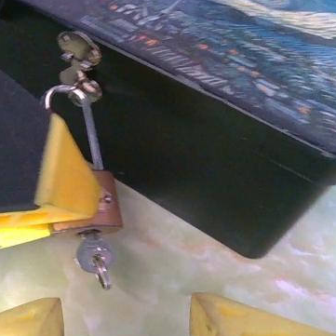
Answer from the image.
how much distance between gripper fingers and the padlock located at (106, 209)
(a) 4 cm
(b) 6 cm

(b)

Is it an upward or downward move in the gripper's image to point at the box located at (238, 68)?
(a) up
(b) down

(a)

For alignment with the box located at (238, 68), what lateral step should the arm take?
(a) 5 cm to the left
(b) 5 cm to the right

(b)

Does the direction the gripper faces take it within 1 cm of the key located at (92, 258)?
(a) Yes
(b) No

(b)

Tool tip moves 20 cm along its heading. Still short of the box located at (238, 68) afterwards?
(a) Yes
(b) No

(b)

